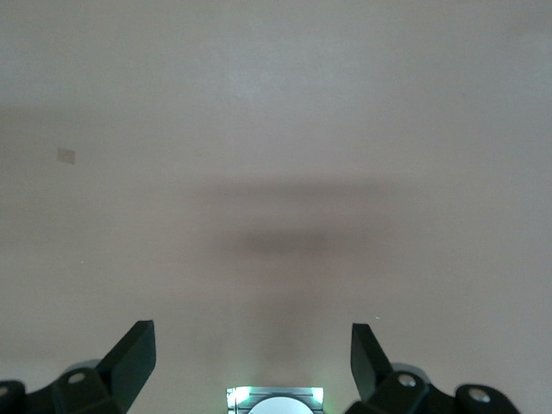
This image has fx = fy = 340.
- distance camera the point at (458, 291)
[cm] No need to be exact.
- 61cm
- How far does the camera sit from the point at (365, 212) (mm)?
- 578mm
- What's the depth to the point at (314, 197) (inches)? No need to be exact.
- 23in
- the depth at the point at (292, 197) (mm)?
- 572mm
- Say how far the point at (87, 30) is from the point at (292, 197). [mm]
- 413mm
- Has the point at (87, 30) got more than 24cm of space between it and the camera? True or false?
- True
